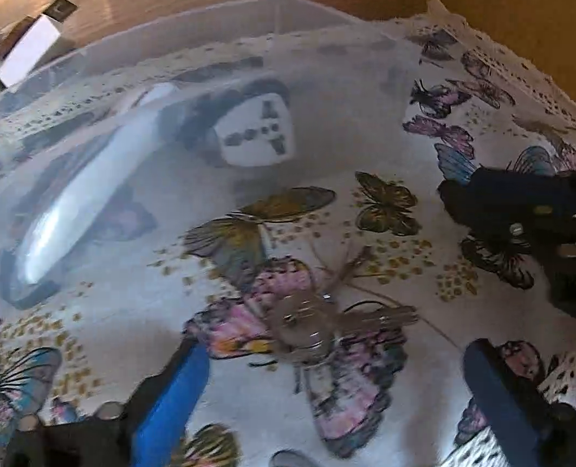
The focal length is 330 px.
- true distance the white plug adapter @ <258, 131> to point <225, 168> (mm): 25
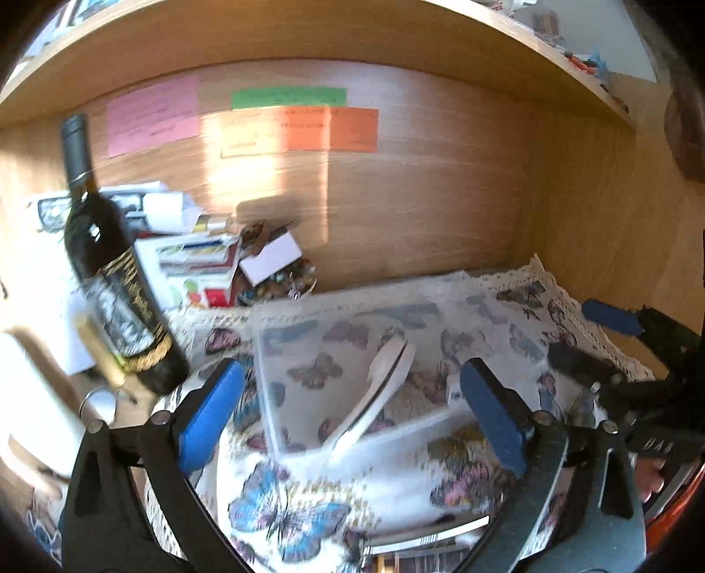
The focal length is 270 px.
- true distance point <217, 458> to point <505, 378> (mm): 314
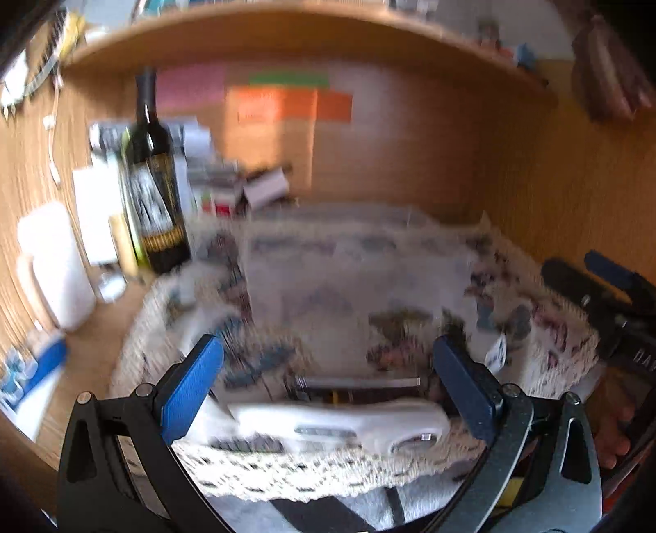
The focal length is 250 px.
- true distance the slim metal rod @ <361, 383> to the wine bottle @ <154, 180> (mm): 313
